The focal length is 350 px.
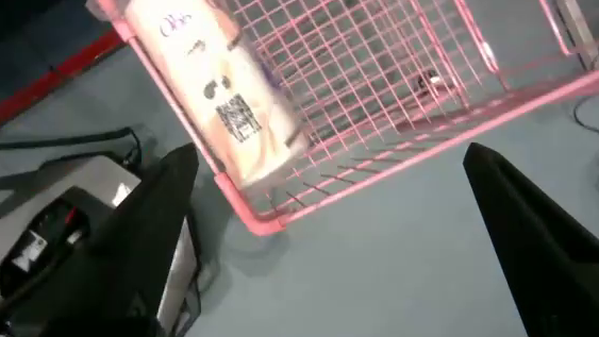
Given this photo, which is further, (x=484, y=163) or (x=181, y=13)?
(x=181, y=13)

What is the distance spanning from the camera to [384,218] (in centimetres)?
107.7

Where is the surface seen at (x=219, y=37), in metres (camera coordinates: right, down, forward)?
(-0.073, -0.120, 0.322)

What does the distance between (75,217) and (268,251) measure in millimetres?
508

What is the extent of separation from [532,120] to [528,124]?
0.059ft

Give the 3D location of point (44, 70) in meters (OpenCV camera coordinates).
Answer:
(-0.682, -0.262, 0.938)

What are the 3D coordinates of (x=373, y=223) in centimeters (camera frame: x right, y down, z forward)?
(22.8, 17.0, 107.6)

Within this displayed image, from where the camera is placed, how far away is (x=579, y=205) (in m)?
1.149

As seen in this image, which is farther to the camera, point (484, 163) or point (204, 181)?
point (204, 181)

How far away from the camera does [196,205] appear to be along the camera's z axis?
101.5 cm

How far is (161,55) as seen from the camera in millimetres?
328

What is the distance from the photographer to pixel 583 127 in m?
1.114

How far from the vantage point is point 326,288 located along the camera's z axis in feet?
3.572

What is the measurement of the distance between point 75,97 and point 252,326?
2.771ft

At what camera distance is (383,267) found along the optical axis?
1099 millimetres

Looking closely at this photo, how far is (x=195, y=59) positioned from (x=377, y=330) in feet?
3.542

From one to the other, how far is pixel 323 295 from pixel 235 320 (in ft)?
0.923

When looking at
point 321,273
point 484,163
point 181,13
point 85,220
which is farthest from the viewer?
point 321,273

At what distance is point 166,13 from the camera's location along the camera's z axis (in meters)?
0.316

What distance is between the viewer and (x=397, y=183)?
1.069 metres

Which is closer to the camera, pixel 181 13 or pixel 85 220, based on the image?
pixel 181 13

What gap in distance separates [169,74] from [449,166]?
0.954 meters

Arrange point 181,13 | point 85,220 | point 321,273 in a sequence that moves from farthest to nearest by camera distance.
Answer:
point 321,273, point 85,220, point 181,13
